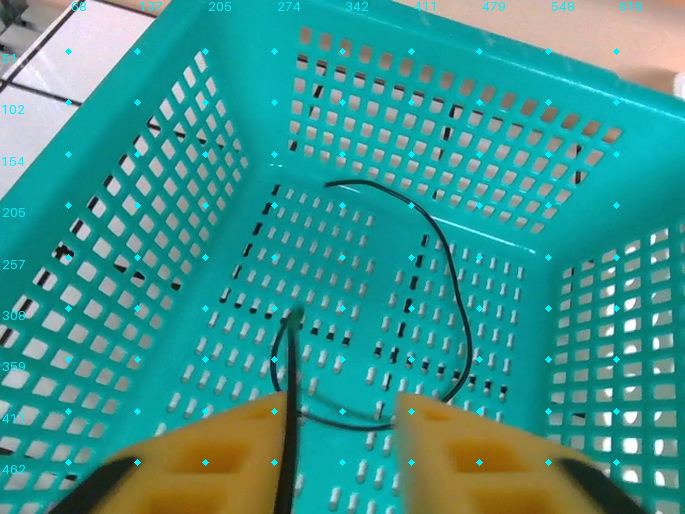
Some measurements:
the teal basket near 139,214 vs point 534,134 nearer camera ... The teal basket near 139,214
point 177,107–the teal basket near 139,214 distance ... 0.05m
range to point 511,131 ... 0.22m
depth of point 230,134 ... 0.24m
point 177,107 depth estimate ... 0.19m
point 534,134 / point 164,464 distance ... 0.22m
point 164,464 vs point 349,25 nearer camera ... Point 164,464
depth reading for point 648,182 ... 0.20m
